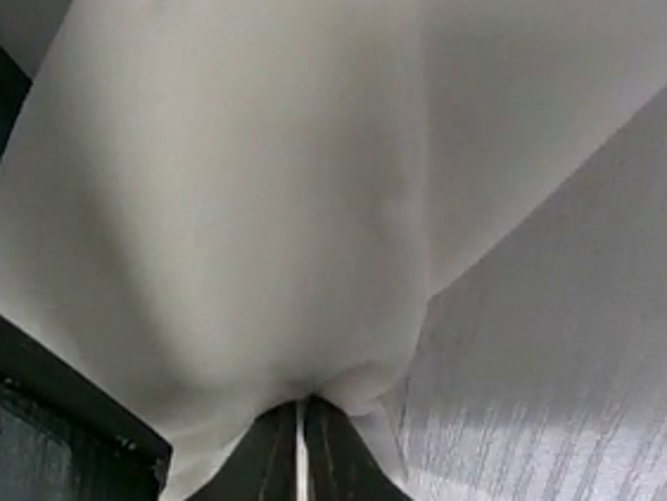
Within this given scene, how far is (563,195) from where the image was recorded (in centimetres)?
11.5

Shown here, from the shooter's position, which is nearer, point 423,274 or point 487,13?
point 487,13

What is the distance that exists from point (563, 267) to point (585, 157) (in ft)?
0.05

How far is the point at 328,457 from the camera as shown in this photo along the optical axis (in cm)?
11.5

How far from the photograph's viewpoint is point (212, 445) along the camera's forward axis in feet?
0.45

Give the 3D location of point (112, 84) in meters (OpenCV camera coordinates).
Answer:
(-0.029, -0.021, 0.122)

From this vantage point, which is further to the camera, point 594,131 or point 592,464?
point 592,464

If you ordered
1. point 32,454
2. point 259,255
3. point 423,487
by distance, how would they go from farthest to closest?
point 423,487 > point 259,255 > point 32,454

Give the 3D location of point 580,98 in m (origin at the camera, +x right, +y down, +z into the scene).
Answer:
(0.028, -0.017, 0.106)

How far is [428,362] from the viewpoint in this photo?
134 mm

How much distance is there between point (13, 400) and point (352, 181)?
4.8 cm

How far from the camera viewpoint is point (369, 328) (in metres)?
0.13

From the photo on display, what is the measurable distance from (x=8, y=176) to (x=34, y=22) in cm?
2.3

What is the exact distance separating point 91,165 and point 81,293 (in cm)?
1.9

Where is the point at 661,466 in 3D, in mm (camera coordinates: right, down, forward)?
(45, 30, 126)

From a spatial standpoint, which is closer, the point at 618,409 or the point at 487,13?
the point at 487,13

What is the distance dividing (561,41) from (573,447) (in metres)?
0.06

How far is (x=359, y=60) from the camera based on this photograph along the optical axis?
10.9cm

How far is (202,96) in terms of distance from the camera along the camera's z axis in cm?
11.6

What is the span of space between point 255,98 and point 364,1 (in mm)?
18

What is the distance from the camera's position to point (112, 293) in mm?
130

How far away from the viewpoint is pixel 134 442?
0.349 ft

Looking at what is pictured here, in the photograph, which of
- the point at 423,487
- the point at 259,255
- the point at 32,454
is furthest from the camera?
the point at 423,487
